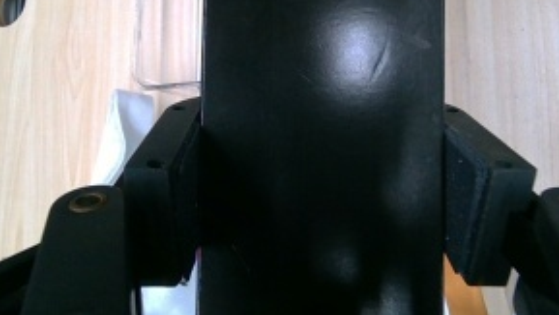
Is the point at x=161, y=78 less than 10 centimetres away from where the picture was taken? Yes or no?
No
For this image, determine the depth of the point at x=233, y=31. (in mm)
It's 79 millimetres away.
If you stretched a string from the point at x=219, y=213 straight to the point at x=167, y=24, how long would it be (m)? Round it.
It comes to 0.28 metres.
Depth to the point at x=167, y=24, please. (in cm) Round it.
The camera is 33 centimetres from the point at x=167, y=24.
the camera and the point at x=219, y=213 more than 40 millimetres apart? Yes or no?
Yes
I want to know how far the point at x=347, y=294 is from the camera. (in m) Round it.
0.08 metres or so.
